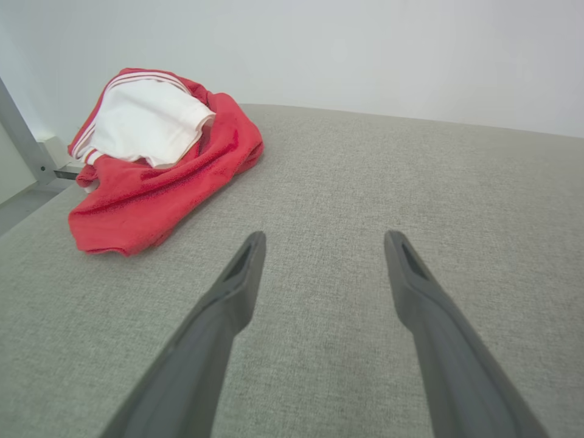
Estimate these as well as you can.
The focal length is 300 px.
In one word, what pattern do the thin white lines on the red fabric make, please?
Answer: Stripes
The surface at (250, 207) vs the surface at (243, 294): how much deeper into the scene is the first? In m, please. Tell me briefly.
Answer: About 0.16 meters further away.
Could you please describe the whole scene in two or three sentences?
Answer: A crumpled red and white cloth lies towards the back left of a grey surface, with a plain pale wall behind it. Two dark gripper fingers reach in from the bottom of the view, and there is nothing between their tips but the bare surface.
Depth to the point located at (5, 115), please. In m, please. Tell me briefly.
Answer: I'd estimate 0.67 meters.
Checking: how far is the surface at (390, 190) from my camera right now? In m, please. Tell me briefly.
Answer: The surface at (390, 190) sits about 0.25 meters away.
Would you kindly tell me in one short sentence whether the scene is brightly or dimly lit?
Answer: The scene is brightly and fairly evenly lit.
